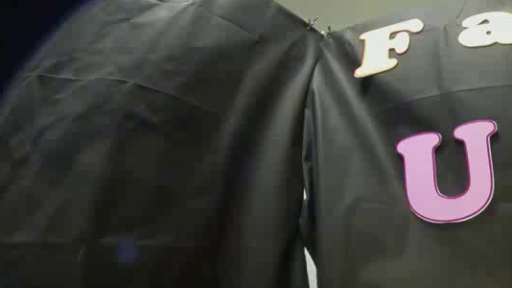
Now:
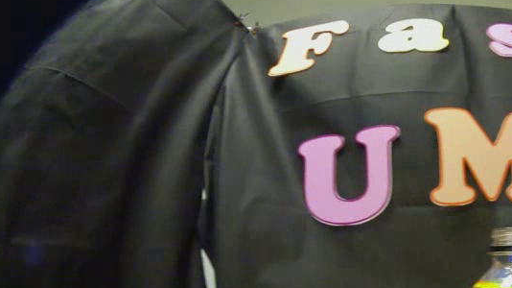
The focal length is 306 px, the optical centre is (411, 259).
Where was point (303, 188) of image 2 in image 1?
[404, 186]
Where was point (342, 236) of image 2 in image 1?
[446, 234]
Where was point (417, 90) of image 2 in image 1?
[508, 84]
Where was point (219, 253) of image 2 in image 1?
[321, 252]
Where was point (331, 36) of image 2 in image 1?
[408, 34]
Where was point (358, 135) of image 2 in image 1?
[455, 132]
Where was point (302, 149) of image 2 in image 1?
[400, 147]
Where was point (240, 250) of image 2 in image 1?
[342, 248]
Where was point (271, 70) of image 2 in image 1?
[356, 71]
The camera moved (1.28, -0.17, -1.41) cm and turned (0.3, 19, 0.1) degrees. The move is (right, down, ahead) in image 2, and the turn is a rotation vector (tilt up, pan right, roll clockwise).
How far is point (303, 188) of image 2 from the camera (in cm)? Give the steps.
Same point in image 1: (404, 186)
Lens distortion: too large to triangulate
Depth ≈ 84.5 cm
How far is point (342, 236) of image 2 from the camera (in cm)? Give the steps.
Same point in image 1: (446, 234)
Lens distortion: small
Without the rotation = (446, 234) rotated by (-0.3, -19, -0.1) degrees = (343, 235)
Shift in x = 343 - 342 = 1 px, too small to triangulate
Depth ≈ 83.2 cm
